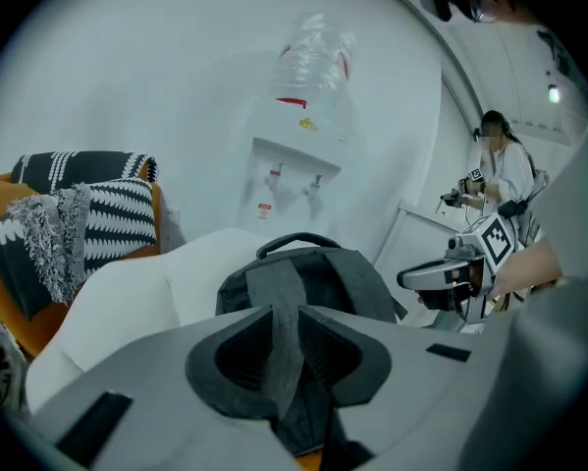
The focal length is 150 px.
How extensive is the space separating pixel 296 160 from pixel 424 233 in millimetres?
956

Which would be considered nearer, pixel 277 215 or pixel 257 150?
pixel 257 150

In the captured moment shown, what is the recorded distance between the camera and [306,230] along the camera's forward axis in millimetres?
461

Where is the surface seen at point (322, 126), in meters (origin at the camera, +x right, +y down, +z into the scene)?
(0.073, -0.276, 0.323)

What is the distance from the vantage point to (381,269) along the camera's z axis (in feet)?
3.346

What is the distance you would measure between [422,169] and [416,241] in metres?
0.594

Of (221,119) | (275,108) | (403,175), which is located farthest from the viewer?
(403,175)

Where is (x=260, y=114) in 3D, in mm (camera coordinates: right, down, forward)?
(-75, -276, 278)

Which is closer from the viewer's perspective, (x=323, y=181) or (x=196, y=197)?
(x=323, y=181)

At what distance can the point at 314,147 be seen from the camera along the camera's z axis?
0.340m

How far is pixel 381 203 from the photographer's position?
2.901 feet

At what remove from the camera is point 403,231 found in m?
0.911

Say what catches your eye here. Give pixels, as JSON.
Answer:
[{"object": "backpack", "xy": [321, 277]}, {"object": "water dispenser", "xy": [296, 170]}]

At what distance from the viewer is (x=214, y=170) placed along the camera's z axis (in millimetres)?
574

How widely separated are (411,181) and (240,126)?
45.86 inches

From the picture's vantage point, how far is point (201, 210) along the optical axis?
62.3 cm

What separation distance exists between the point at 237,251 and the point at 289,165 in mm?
246

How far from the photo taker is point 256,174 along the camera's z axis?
0.345 metres
